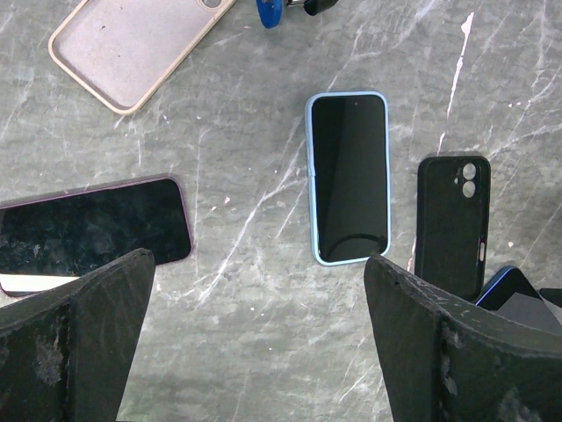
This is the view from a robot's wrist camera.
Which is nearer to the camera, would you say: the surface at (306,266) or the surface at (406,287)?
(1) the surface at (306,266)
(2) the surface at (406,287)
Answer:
2
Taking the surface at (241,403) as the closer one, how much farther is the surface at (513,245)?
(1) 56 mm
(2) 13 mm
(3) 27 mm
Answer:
1
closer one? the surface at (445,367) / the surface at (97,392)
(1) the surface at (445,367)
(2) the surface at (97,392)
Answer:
1
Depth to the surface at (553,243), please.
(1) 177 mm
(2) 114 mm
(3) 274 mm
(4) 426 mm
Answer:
4
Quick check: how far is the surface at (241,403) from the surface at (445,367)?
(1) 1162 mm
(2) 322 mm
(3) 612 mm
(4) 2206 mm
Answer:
2
